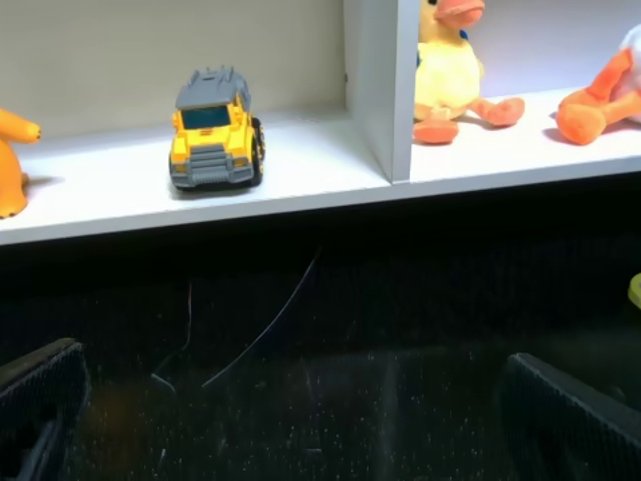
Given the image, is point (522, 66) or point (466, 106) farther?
point (522, 66)

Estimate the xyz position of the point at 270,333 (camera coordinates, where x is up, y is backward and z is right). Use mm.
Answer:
(-68, -316, -38)

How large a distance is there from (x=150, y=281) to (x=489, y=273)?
0.29 m

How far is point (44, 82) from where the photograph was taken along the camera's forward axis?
1.346ft

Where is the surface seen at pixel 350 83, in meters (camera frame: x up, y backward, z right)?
(0.148, -0.415, 0.027)

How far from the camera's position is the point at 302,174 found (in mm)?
335

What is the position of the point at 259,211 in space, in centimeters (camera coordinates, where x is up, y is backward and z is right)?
(2.1, -31.6, -4.5)

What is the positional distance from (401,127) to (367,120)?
7.7cm

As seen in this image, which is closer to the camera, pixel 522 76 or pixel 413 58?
pixel 413 58

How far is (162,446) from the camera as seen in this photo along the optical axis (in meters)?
0.24

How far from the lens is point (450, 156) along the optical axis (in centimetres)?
32.8

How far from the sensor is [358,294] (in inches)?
13.68

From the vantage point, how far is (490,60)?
1.417ft

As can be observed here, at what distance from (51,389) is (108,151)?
369mm

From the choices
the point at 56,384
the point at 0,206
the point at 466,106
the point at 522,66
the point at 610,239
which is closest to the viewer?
the point at 56,384

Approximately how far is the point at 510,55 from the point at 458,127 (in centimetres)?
12.8

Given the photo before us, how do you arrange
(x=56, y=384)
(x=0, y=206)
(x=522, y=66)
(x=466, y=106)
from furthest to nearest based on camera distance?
(x=522, y=66) → (x=466, y=106) → (x=0, y=206) → (x=56, y=384)

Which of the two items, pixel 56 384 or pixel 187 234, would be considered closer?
pixel 56 384

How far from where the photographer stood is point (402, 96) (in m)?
0.28

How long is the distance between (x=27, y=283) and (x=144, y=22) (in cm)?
27.4

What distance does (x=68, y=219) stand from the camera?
296 millimetres

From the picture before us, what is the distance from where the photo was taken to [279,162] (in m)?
0.35

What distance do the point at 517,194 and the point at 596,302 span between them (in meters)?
0.16
